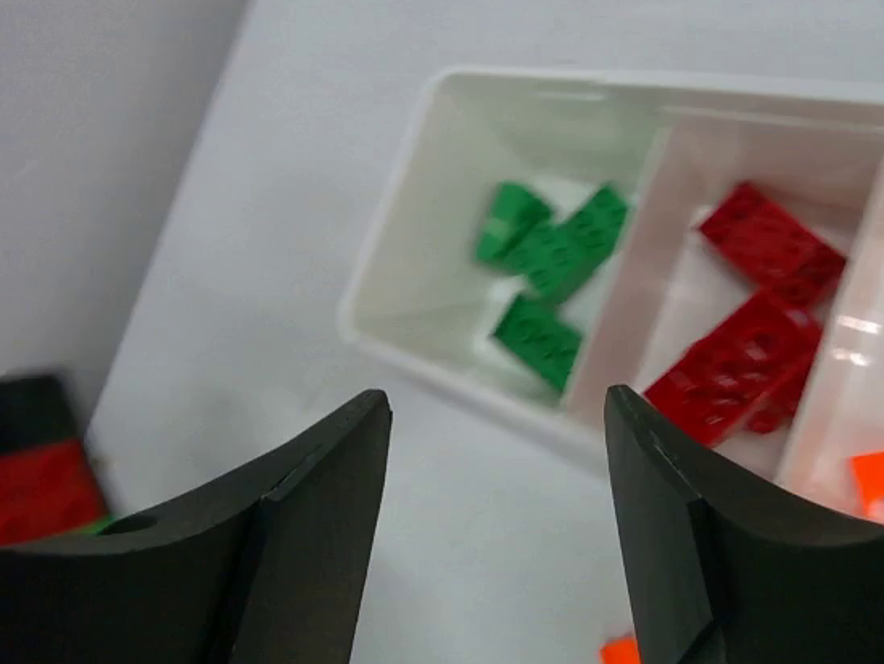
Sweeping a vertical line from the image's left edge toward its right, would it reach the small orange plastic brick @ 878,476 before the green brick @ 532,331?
no
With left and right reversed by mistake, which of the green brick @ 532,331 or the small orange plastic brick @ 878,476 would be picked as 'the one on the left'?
the small orange plastic brick
